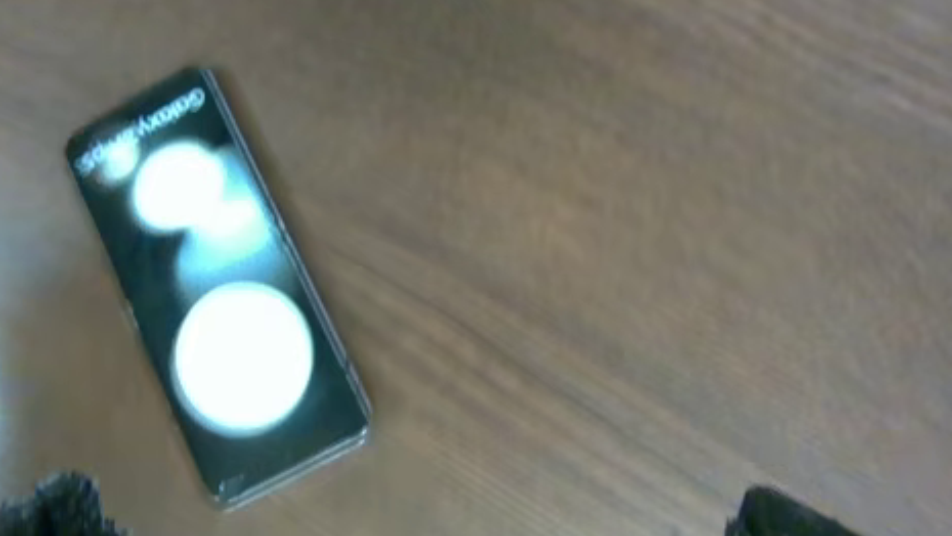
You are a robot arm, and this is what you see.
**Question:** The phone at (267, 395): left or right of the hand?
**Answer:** Left

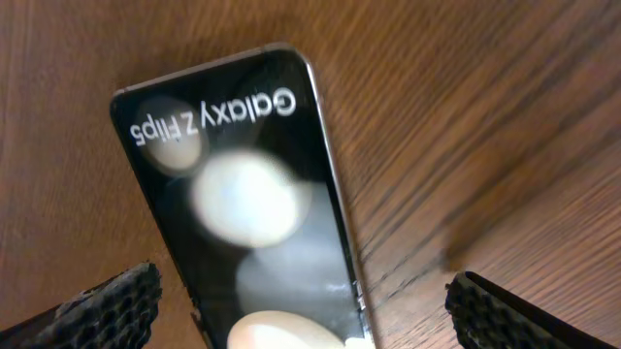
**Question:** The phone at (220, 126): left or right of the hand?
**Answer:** Left

